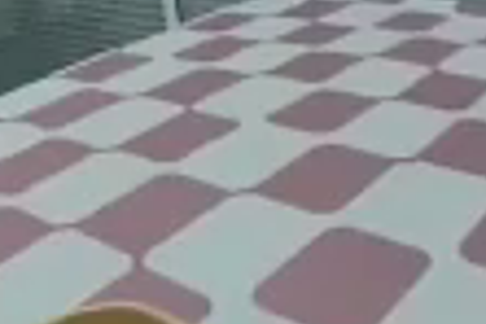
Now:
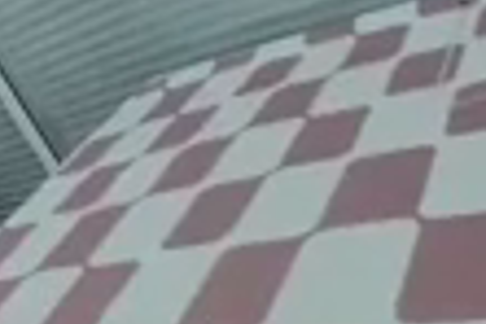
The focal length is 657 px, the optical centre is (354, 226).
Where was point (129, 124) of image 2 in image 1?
[266, 11]
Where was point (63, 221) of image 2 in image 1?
[178, 65]
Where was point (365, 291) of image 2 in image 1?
[437, 222]
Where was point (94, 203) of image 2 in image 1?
[212, 62]
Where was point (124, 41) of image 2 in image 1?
out of view
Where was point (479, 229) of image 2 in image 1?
out of view
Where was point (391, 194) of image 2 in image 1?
out of view
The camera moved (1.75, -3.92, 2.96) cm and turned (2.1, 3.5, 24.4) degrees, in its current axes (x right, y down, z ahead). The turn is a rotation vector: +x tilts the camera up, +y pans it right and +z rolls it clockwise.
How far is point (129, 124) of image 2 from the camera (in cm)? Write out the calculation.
Same point in image 1: (266, 11)
Lens distortion: too large to triangulate
Depth ≈ 75.4 cm
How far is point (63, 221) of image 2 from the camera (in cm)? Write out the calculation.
Same point in image 1: (178, 65)
Lens distortion: too large to triangulate
Depth ≈ 58.5 cm
